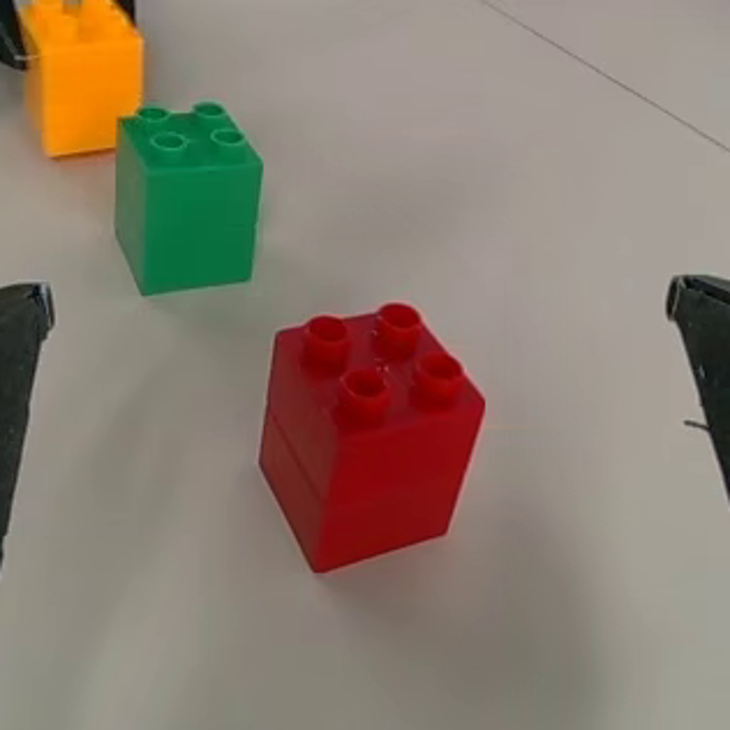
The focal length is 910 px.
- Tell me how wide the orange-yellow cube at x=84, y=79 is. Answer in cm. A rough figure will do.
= 4
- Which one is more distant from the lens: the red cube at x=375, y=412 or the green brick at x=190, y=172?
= green brick
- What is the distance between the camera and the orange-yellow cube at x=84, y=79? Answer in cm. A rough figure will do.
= 29
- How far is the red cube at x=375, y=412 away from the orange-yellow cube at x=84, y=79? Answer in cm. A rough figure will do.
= 17
